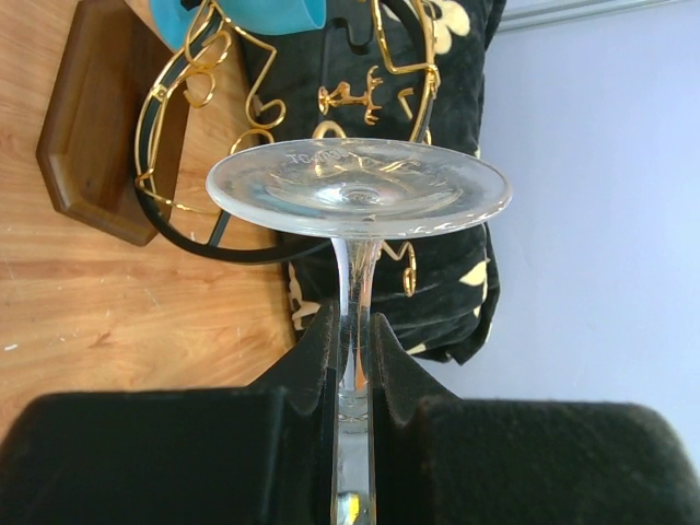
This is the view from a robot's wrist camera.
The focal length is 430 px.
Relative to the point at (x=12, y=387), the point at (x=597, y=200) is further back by 473 millimeters.
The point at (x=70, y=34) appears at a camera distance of 349 millimeters.
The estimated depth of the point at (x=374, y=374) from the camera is 91 millimeters.
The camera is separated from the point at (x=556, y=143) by 786 millimeters.
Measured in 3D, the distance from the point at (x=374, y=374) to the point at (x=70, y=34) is 413 millimeters.
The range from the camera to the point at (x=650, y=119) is 741 millimeters.
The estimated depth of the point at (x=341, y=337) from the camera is 117 millimeters.
